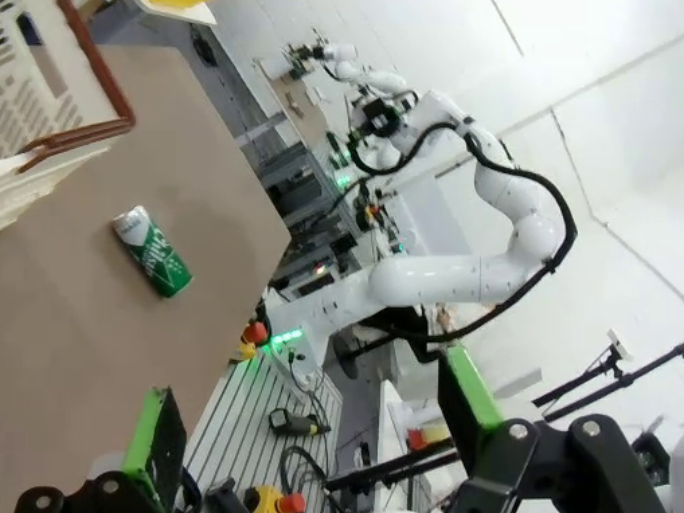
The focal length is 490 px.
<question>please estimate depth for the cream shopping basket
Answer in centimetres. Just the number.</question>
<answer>42.2</answer>
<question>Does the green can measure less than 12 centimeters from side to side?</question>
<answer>yep</answer>
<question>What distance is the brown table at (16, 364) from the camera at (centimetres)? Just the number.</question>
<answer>41.7</answer>
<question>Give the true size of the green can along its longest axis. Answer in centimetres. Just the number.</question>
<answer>13.5</answer>
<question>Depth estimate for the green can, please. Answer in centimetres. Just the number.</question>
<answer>65.2</answer>
